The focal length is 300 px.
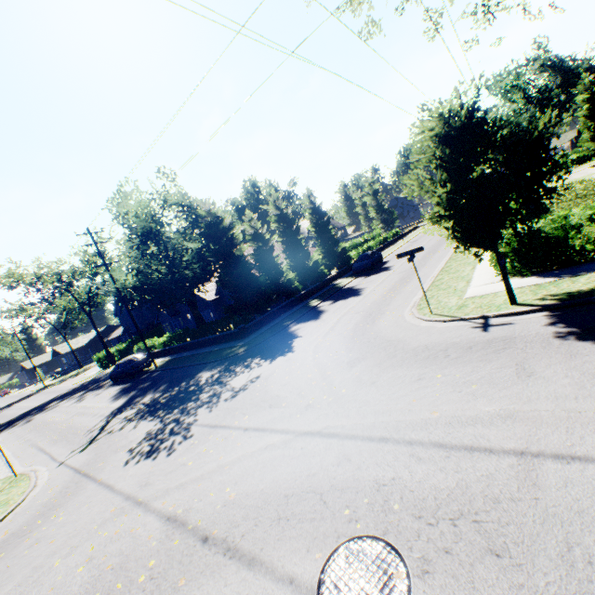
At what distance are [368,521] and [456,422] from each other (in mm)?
2387

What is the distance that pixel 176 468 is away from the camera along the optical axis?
7.85 metres

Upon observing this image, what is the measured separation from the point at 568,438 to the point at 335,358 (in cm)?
697

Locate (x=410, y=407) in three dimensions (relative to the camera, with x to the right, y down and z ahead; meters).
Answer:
(2.41, 2.35, 6.34)

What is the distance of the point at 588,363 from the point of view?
18.1ft

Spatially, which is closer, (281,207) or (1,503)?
(1,503)

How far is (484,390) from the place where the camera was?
5.95m

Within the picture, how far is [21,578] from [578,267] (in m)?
16.6

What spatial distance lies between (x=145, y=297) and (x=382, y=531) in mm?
26674

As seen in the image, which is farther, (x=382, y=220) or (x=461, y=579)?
(x=382, y=220)

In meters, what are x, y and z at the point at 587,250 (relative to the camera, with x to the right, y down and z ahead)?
(9.89, -1.60, 10.16)

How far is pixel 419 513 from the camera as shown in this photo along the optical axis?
4082mm

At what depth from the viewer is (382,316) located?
43.6ft

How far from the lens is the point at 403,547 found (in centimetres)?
375

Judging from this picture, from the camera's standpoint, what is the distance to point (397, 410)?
253 inches

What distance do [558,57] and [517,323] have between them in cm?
8054

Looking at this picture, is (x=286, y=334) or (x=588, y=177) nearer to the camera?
(x=286, y=334)

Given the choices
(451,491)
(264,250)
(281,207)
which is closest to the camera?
(451,491)

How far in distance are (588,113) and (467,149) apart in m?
58.6

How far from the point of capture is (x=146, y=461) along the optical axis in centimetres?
891

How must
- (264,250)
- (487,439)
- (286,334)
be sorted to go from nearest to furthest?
1. (487,439)
2. (286,334)
3. (264,250)

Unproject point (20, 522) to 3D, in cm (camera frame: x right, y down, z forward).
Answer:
(-784, 637, 844)

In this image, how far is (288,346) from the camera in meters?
14.8
